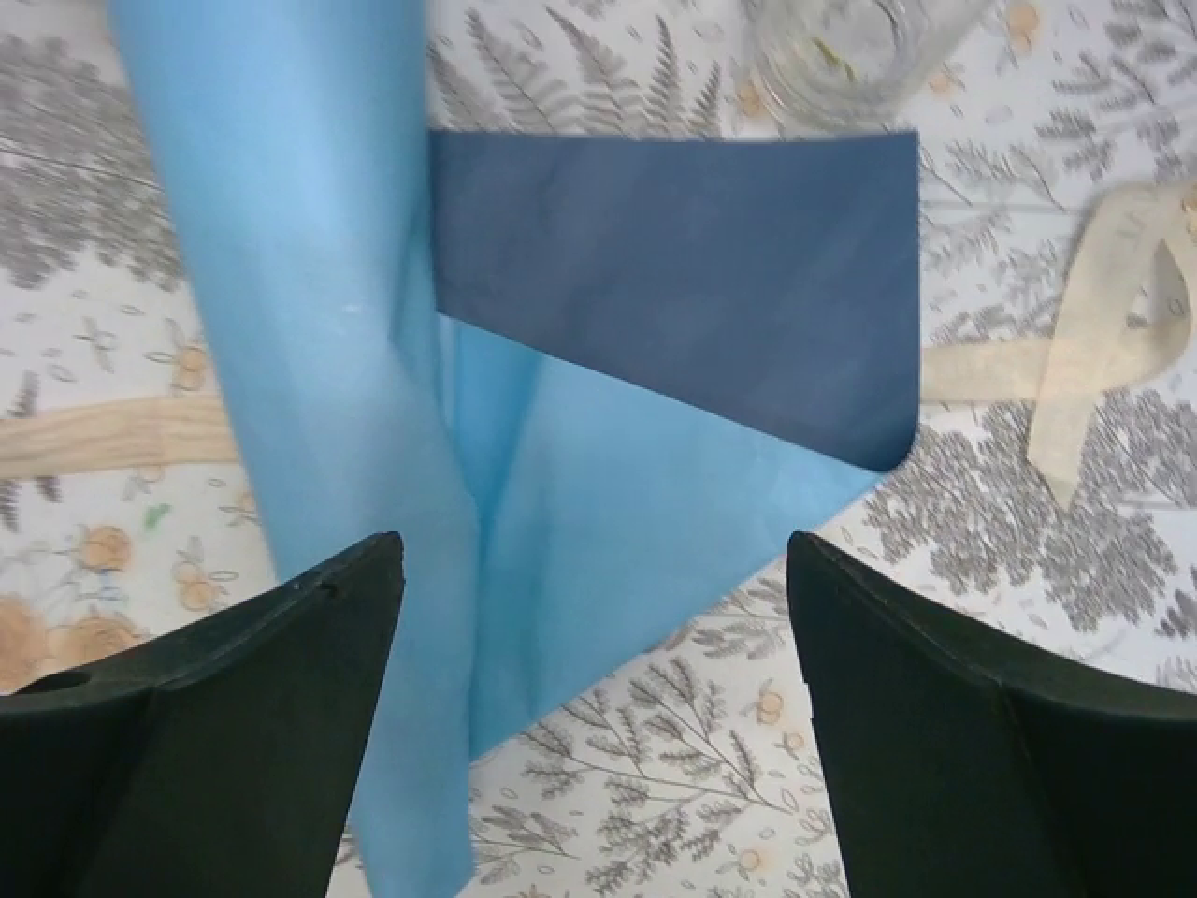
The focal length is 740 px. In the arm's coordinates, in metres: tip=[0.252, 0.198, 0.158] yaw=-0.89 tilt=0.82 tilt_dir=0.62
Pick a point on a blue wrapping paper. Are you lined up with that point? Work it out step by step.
Blue wrapping paper: at (575, 509)
Where the gripper would land if it went straight down: (577, 489)
Offset right in the picture ≈ -0.001 m
Offset up in the picture ≈ -0.008 m
Picture right, in the arm's axes = (cos(yaw), sin(yaw)) = (cos(-0.89), sin(-0.89)) = (0.629, -0.777)
Picture up, in the arm's axes = (-sin(yaw), cos(yaw)) = (0.777, 0.629)
Move = offset right · picture right + offset up · picture up = -0.001 · (0.629, -0.777) + (-0.008) · (0.777, 0.629) = (-0.007, -0.004) m
Goal = tip + move = (0.252, 0.198) + (-0.007, -0.004) = (0.245, 0.194) m
Length of the move = √((-0.007)² + (-0.004)²) = 0.008 m
Lined up (within 0.02 m)? 0.008 < 0.02, so yes
